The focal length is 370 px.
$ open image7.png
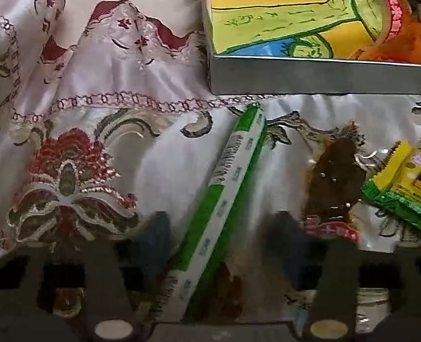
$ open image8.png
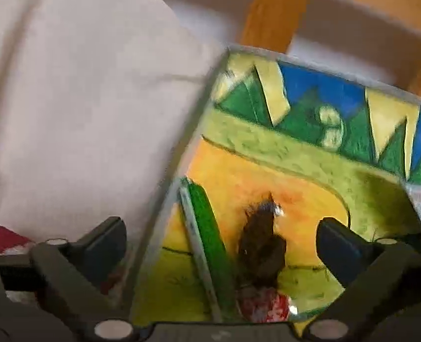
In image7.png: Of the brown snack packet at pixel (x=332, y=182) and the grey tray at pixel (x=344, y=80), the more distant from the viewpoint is the grey tray.
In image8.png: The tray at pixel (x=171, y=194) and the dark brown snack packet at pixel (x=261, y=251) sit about 6.3 cm from each other.
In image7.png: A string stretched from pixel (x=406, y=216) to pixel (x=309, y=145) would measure 6.8 cm.
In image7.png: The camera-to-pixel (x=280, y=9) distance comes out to 27.3 cm.
